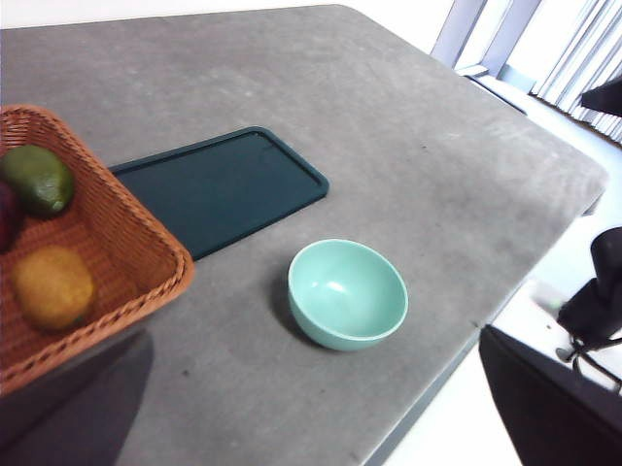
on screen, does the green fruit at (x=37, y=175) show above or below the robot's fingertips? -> The green fruit at (x=37, y=175) appears above the robot's fingertips in the shot.
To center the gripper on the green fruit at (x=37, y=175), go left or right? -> Left, no doubt.
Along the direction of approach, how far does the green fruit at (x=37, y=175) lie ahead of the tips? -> 0.30 meters more.
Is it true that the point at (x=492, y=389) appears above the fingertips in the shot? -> No.
